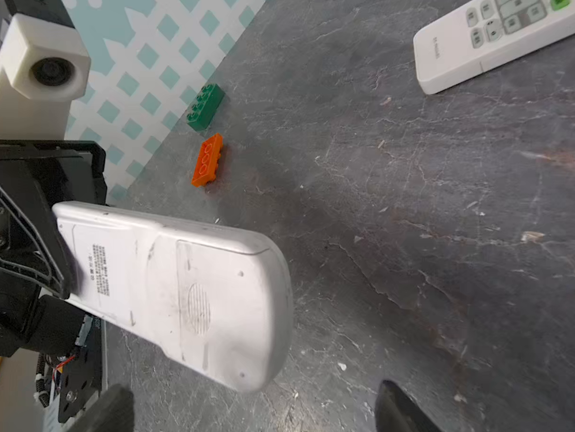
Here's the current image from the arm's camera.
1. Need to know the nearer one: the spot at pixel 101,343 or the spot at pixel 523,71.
spot at pixel 523,71
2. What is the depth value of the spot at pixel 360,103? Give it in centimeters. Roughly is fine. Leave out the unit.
28
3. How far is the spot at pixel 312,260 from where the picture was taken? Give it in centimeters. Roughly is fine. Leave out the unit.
23
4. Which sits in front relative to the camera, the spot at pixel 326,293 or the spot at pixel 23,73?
spot at pixel 23,73
